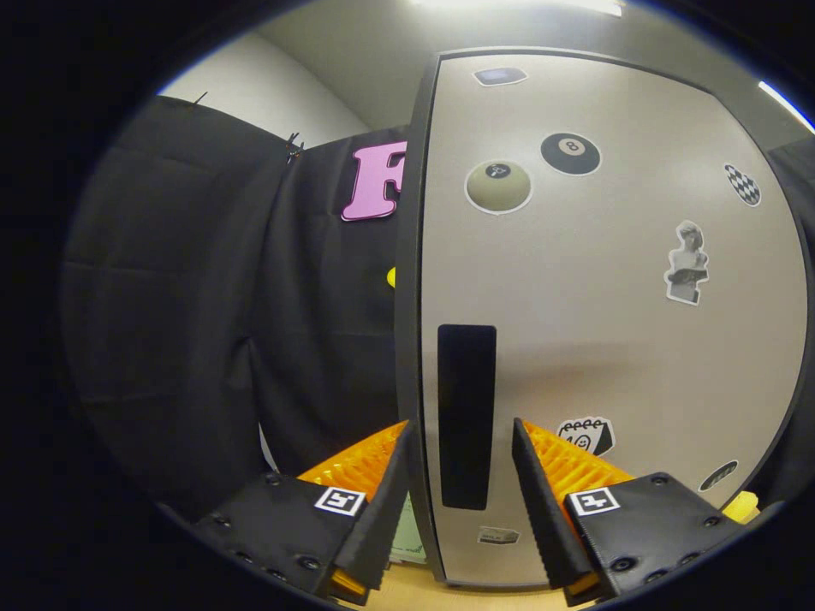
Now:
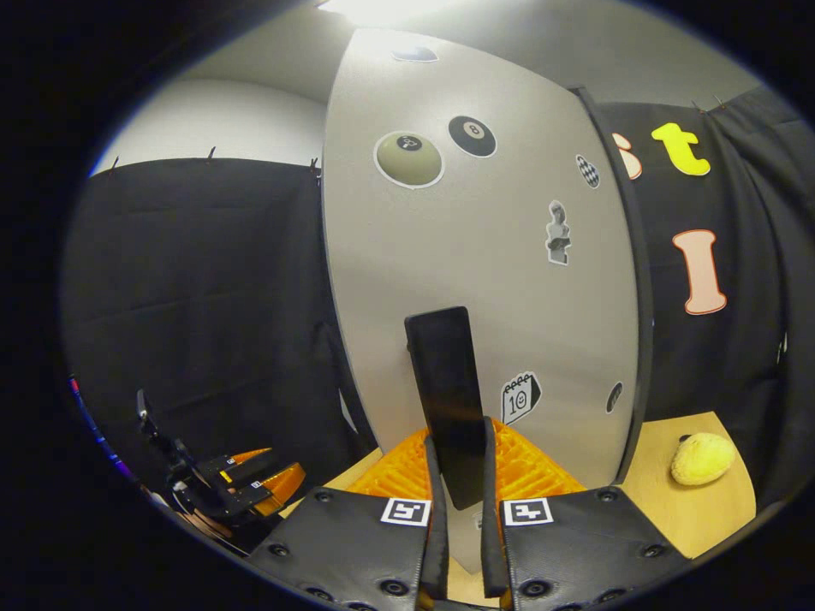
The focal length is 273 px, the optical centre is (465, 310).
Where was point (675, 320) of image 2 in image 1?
hidden
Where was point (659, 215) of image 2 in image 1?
hidden
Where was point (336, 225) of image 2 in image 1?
moved
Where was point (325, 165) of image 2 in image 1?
moved
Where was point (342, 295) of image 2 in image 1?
moved
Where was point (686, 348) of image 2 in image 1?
hidden
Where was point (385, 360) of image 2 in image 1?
moved
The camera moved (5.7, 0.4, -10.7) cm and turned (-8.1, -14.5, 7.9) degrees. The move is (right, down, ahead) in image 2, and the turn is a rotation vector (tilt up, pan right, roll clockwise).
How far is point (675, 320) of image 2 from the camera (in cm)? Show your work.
Match in image 1: hidden, so can't triangulate
Depth by eye ≈ 60.0 cm
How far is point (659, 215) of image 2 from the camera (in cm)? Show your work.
Match in image 1: hidden, so can't triangulate
Depth by eye ≈ 57.9 cm
